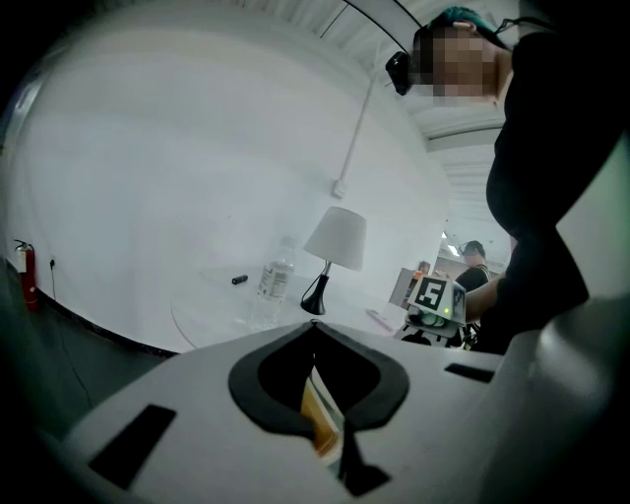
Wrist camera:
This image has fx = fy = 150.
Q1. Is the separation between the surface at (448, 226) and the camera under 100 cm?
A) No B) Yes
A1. A)

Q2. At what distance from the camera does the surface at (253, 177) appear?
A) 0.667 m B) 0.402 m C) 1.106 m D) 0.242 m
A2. A)

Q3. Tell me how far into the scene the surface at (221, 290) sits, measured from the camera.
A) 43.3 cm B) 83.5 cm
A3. A)

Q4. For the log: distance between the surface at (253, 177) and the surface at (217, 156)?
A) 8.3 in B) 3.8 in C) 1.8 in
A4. A)

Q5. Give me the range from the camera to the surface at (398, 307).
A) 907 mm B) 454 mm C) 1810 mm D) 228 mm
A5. A)

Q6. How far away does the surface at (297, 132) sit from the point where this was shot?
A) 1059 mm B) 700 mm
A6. B)

